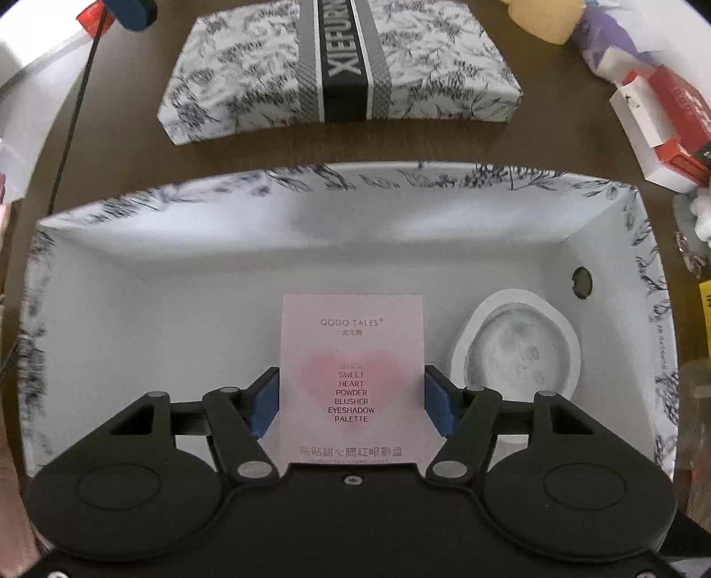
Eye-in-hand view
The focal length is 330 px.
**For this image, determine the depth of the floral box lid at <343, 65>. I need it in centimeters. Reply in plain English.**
The floral box lid at <343, 65> is at a depth of 18.9 centimeters.

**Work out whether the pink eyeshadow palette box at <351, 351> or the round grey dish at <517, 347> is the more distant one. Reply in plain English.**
Depth comparison of the pink eyeshadow palette box at <351, 351> and the round grey dish at <517, 347>: the farther is the round grey dish.

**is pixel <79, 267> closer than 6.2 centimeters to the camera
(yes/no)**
no

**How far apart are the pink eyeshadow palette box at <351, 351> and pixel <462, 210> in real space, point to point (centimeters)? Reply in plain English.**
The real-world distance between the pink eyeshadow palette box at <351, 351> and pixel <462, 210> is approximately 8.0 centimeters.

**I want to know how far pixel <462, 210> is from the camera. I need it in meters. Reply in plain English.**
Relative to the camera, pixel <462, 210> sits at a depth of 0.147 meters.

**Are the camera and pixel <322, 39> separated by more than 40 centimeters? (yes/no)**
no

